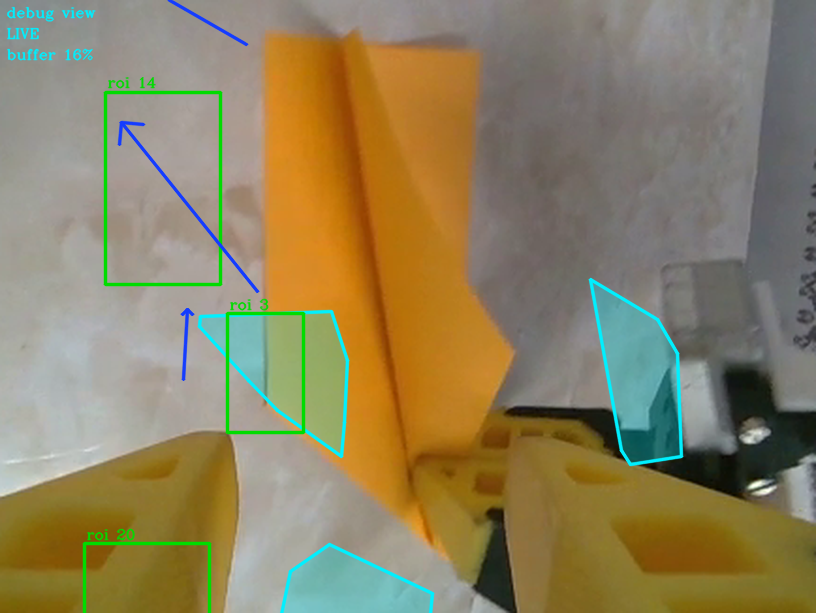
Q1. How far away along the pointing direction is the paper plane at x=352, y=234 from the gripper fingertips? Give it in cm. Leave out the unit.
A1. 12

